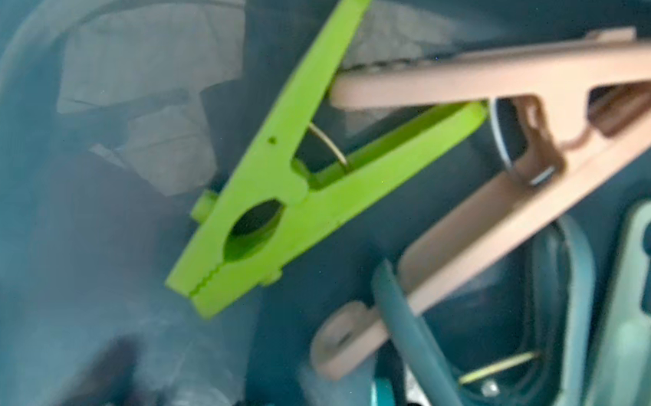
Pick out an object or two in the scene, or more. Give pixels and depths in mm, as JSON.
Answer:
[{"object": "green clothespin", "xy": [294, 173], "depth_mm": 80}, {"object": "pink clothespin", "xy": [547, 135], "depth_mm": 79}]

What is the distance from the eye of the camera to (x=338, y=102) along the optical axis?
7.6 cm

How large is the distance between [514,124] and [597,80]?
0.015 m

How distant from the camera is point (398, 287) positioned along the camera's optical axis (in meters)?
0.086

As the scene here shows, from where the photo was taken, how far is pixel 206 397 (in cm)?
10.0

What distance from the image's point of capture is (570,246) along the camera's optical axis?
8.7cm

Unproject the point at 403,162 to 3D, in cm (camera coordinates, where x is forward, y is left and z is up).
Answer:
(8.1, -1.2, 0.6)

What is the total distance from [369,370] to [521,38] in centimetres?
6.1

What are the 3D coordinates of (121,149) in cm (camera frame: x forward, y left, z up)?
(8.5, 3.4, 0.9)

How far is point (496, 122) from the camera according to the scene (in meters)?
0.084

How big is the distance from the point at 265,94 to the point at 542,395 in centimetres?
6.6

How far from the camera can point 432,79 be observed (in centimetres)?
7.4

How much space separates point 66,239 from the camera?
0.089 metres

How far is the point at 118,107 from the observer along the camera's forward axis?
0.083 m

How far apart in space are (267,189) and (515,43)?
0.046 m
